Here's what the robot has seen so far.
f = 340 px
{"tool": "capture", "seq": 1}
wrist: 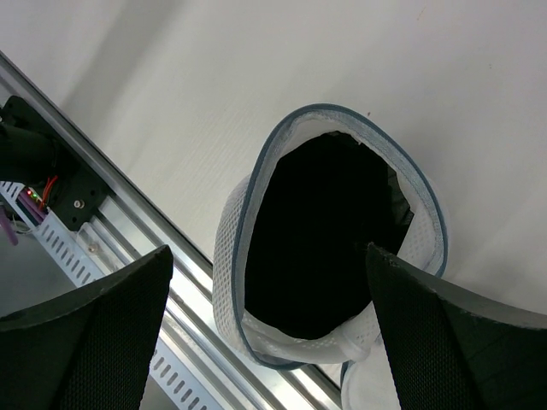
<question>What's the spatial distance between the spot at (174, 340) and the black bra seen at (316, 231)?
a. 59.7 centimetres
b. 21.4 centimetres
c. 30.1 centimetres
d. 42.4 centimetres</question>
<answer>b.</answer>
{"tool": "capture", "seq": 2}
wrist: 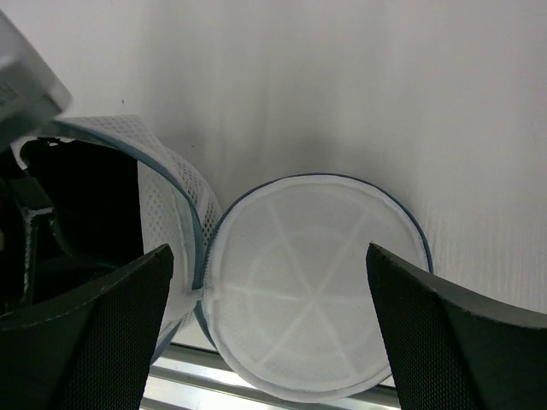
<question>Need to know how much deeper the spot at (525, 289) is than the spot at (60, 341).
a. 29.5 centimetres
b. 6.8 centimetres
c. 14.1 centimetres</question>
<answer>c.</answer>
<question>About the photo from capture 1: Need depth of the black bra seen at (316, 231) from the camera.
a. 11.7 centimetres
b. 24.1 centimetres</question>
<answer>b.</answer>
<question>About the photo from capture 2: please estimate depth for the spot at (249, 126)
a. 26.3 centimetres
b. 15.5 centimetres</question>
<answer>a.</answer>
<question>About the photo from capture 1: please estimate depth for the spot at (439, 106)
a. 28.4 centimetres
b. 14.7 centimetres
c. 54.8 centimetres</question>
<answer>a.</answer>
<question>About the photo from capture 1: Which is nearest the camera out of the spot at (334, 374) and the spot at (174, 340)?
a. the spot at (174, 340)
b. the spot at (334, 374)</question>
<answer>b.</answer>
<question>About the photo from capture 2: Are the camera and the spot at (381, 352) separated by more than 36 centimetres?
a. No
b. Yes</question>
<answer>a.</answer>
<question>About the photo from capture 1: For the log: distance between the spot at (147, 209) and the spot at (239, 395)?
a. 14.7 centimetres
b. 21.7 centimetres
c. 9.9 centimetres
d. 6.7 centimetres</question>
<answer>b.</answer>
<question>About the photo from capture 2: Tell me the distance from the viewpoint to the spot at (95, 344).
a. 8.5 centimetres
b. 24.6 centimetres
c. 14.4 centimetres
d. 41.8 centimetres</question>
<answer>a.</answer>
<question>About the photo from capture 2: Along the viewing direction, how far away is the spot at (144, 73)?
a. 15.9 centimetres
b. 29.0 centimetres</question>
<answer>b.</answer>
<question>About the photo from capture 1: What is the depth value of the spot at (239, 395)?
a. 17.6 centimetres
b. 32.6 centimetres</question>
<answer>b.</answer>
